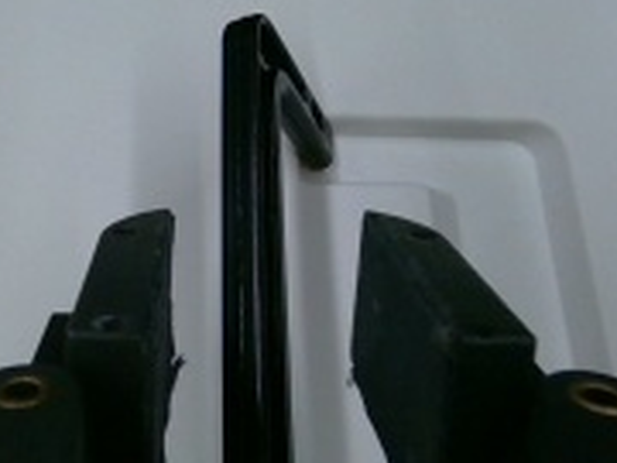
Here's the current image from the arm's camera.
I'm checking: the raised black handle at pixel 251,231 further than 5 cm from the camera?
Yep

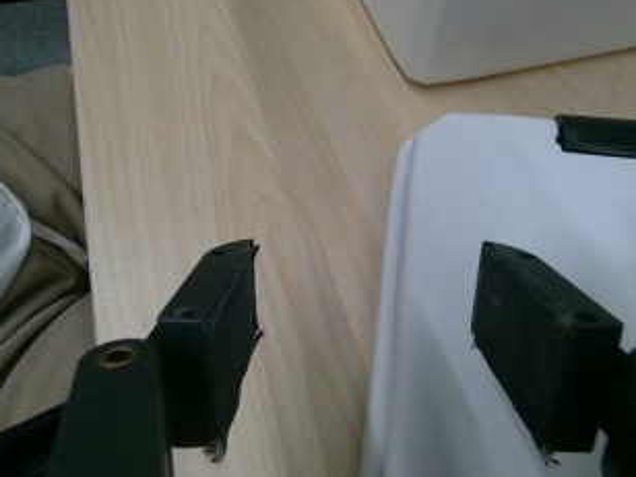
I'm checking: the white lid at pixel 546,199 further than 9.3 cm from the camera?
Yep

